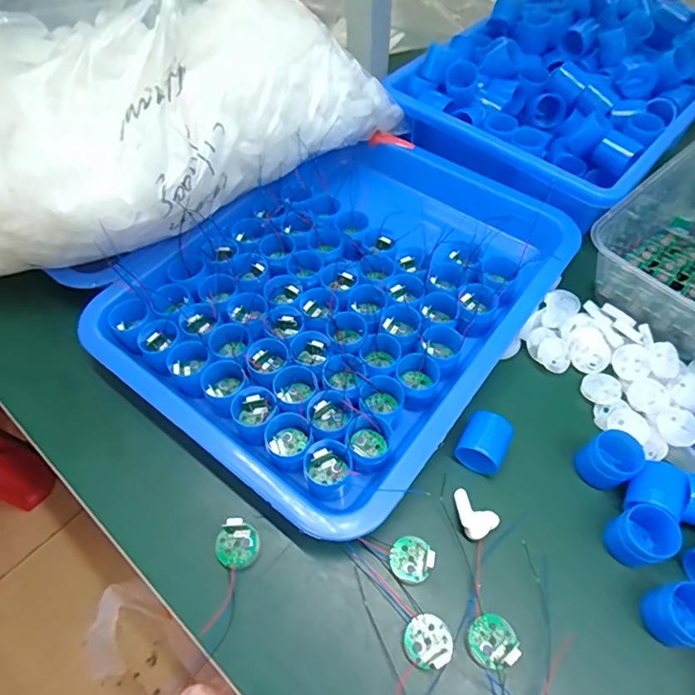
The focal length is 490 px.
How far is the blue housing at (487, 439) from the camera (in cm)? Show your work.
Opposite edges: (497, 413), (471, 471)
True span ≈ 4.1 cm
Span in pixels = √((497 - 471)² + (471 - 413)²) = 64 px
Depth = focal length × true span / span in pixels = 490 × 4.1 / 64 = 31.4 cm
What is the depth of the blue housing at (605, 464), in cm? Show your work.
Opposite edges: (584, 482), (633, 437)
True span ≈ 4.2 cm
Span in pixels = √((633 - 584)² + (482 - 437)²) = 67 px
Depth = focal length × true span / span in pixels = 490 × 4.2 / 67 = 30.7 cm
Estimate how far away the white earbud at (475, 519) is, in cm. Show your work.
Opposite edges: (453, 493), (497, 527)
True span ≈ 3.4 cm
Span in pixels = √((497 - 453)² + (527 - 493)²) = 56 px
Depth = focal length × true span / span in pixels = 490 × 3.4 / 56 = 29.8 cm
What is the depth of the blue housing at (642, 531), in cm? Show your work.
Opposite edges: (603, 535), (681, 535)
True span ≈ 4.6 cm
Span in pixels = 681 - 603 = 78 px
Depth = focal length × true span / span in pixels = 490 × 4.6 / 78 = 28.9 cm
